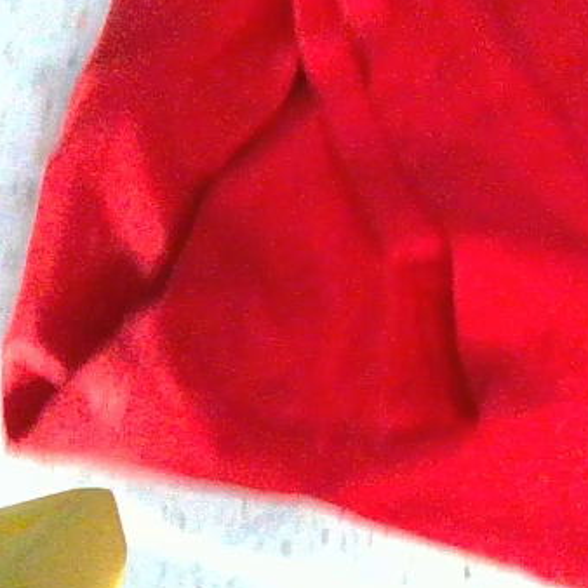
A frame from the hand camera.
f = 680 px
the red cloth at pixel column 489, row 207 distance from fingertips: 0.135 m
